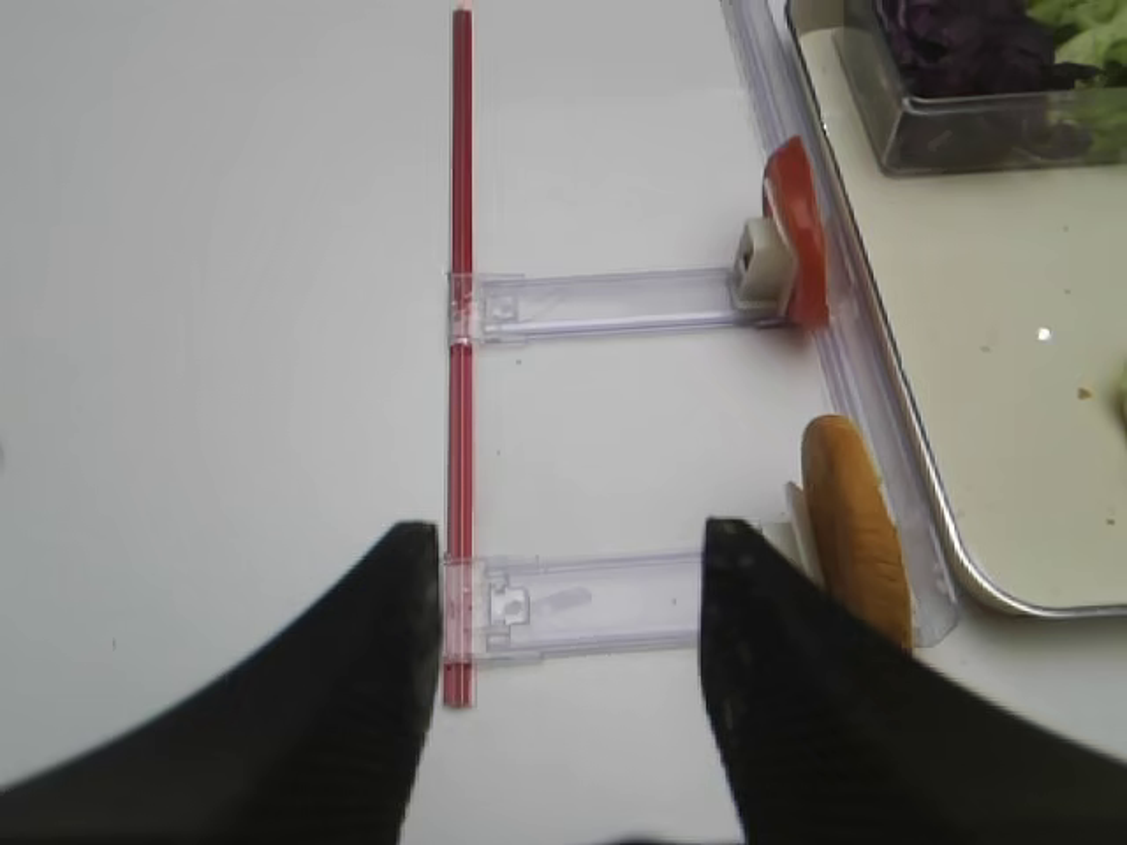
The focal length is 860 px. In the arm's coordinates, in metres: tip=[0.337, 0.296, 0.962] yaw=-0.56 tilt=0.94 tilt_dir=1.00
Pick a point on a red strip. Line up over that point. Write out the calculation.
Red strip: pixel (460, 337)
Spot straight below the gripper: (552, 788)
Error right in the image ~ -0.042 m
Error up in the image ~ 0.189 m
Image right, in the arm's axes = (cos(yaw), sin(yaw)) = (cos(-0.56), sin(-0.56)) = (0.847, -0.531)
Image up, in the arm's axes = (-sin(yaw), cos(yaw)) = (0.531, 0.847)
Move = error right * image right + error up * image up = -0.042 * (0.847, -0.531) + 0.189 * (0.531, 0.847) = (0.065, 0.182) m
Goal = tip + move = (0.337, 0.296) + (0.065, 0.182) = (0.402, 0.478) m
Length of the move = sqrt(0.065**2 + 0.182**2) = 0.193 m
Lined up already (within 0.02 m)? 0.193 >= 0.02, so no
